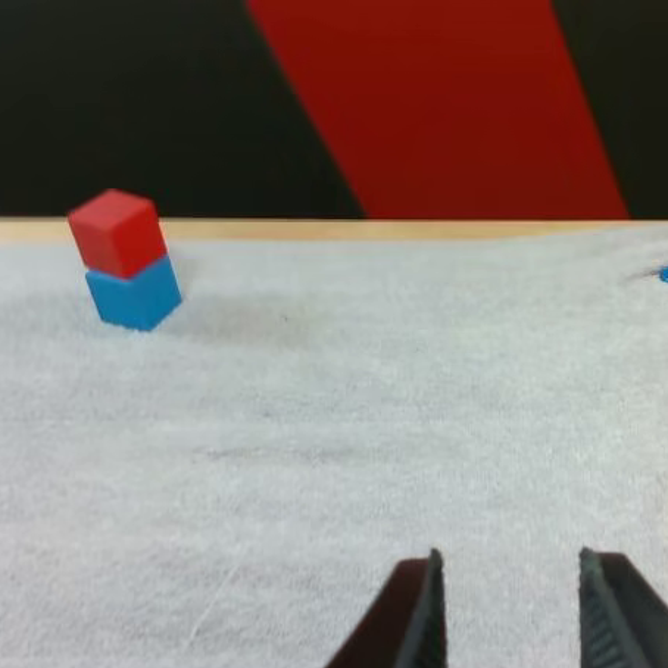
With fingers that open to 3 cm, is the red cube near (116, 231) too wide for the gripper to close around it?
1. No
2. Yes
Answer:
2
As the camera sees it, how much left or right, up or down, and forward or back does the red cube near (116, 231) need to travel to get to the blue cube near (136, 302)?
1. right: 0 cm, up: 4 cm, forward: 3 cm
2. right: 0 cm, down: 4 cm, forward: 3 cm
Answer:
2
